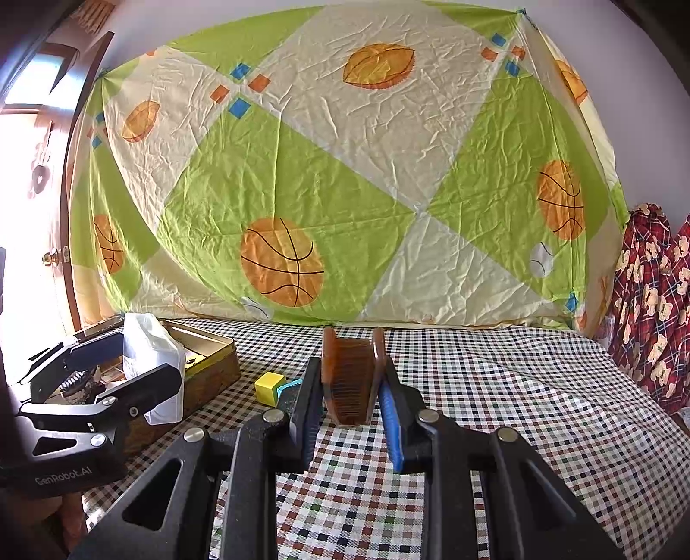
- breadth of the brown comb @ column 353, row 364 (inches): 1.0
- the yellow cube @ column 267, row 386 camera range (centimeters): 26.5
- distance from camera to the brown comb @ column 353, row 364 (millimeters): 107
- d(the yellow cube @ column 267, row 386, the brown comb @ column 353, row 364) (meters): 0.193
